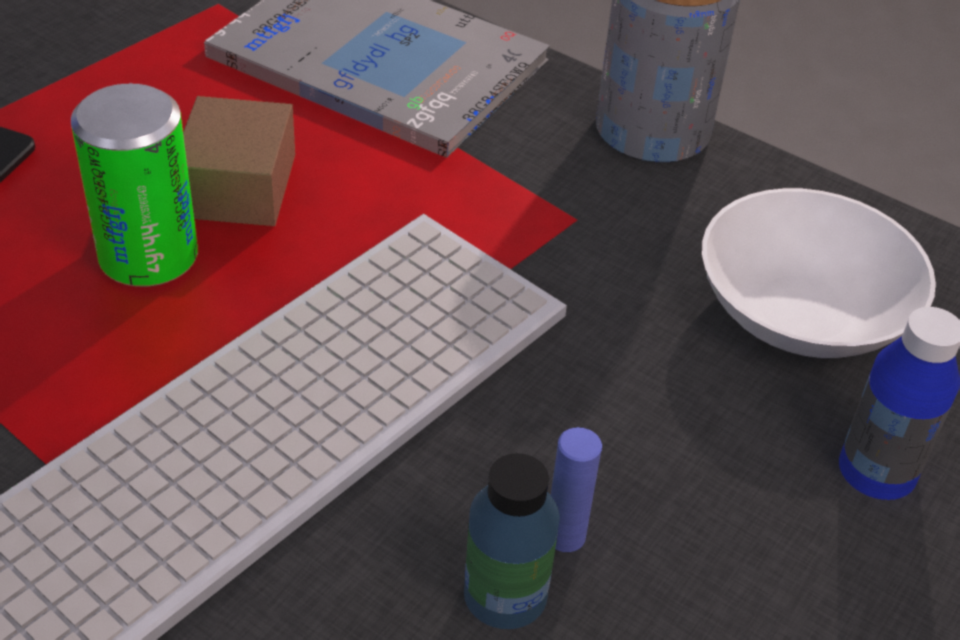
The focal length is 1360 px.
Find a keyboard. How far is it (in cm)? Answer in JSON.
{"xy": [257, 439], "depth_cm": 79.2}
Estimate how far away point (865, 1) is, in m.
2.761
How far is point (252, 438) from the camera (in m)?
0.792
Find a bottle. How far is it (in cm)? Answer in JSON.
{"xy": [511, 544], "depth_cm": 67.9}
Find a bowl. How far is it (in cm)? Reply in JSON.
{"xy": [816, 271], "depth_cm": 94.0}
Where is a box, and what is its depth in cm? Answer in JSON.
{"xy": [238, 159], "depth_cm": 92.7}
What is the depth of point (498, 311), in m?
0.878
